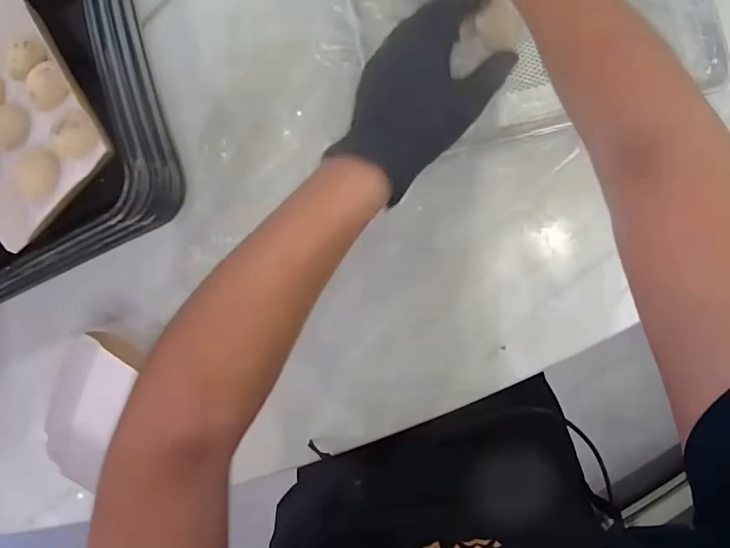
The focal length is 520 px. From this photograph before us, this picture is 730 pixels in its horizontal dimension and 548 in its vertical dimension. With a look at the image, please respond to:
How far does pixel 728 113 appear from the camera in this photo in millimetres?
440

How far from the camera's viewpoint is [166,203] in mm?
426

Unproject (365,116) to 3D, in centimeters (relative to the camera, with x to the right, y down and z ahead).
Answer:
(-0.1, -10.2, 33.1)

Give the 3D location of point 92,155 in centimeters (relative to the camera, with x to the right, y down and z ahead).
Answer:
(-19.3, -7.6, 32.3)

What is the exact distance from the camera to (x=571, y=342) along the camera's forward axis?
53.0cm

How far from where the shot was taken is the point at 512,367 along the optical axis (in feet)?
1.758

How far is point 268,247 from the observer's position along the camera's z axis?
1.016 feet

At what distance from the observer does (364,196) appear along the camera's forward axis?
312 millimetres

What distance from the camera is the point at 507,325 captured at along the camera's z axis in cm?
53.0

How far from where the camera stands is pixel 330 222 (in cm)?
30.7

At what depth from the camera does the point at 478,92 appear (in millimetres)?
317

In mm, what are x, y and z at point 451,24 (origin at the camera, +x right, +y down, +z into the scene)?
(55, -168, 321)
